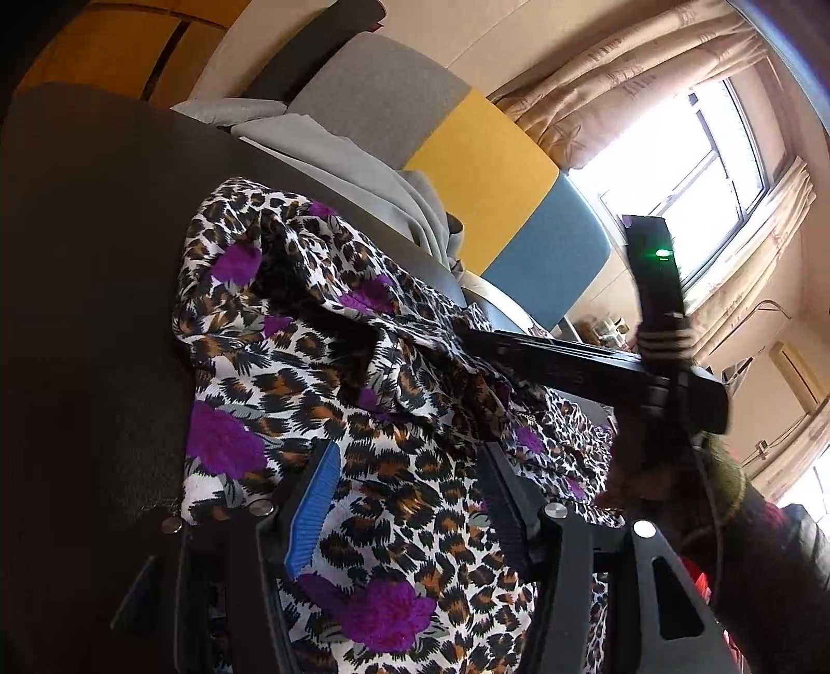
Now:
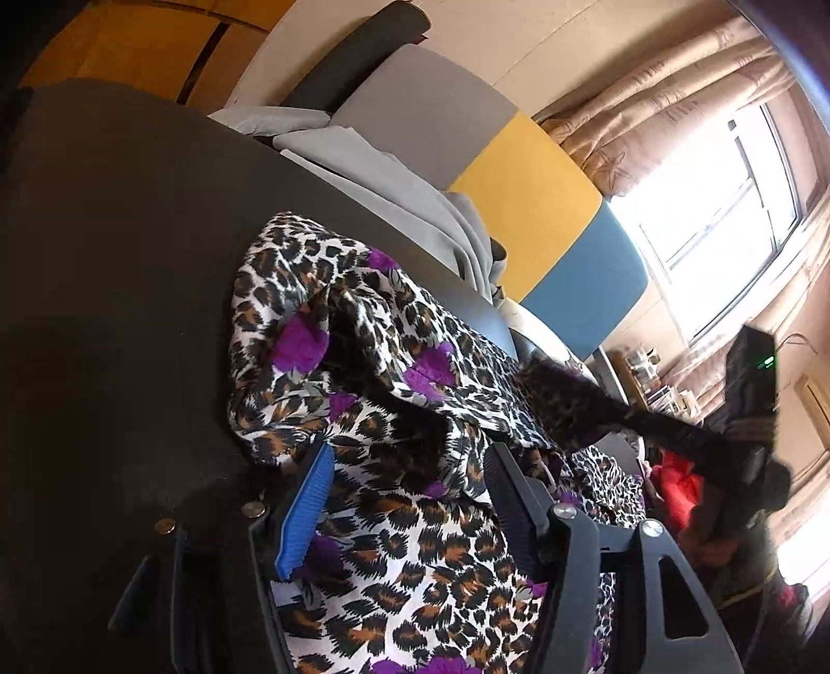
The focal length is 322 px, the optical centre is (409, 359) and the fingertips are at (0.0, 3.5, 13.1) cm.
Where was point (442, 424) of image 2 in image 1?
[373, 334]
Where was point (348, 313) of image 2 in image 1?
[278, 232]
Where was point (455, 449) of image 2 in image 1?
[386, 357]
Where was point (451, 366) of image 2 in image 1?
[388, 295]
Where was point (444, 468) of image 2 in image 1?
[373, 374]
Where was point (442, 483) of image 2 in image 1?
[373, 390]
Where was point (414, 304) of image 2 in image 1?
[351, 243]
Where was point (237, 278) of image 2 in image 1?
[190, 225]
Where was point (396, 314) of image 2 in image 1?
[334, 253]
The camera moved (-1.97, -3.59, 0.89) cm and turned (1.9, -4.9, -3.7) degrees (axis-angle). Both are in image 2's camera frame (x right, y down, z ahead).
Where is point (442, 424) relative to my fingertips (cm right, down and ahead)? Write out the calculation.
Match in image 1: (373, 334)
Lens distortion: small
Corrected for the turn = (373, 334) rotated by (-1.9, 4.9, 3.7) degrees = (402, 343)
Disparity in y = 343 - 424 = -81 px
Pixels from centre = 343 - 359 = -16 px
Depth = (focal length · move down - pixels from centre · move ahead) / disparity = (322 · (-3.59) - (-16) · 0.89) / (-81) = (-1155.98 - (-14.24)) / (-81) = -1141.74 / (-81) = 14.1 cm
Right of the camera = (x - centre x) · depth / focal length = (442 - 409) · 14.1 / 322 = 1.4 cm
Down from the camera = (y - centre y) · depth / focal length = (424 - 359) · 14.1 / 322 = 2.8 cm
Offset = (right, down, depth) - fingertips = (1.4, 2.8, 14.1) - (0.0, 3.5, 13.1) = (1.4, -0.7, 1.0) cm
Between the fingers? maybe
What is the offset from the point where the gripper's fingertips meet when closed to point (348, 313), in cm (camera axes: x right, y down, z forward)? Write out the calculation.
Match in image 1: (278, 232)
Lens distortion: too large to triangulate
Depth by eye ≈ 13.5 cm
Right of the camera = (x - centre x) · depth / focal length = (348 - 409) · 13.5 / 322 = -2.6 cm
Down from the camera = (y - centre y) · depth / focal length = (313 - 359) · 13.5 / 322 = -1.9 cm
Offset = (right, down, depth) - fingertips = (-2.6, -1.9, 13.5) - (0.0, 3.5, 13.1) = (-2.6, -5.4, 0.4) cm
Between the fingers? no
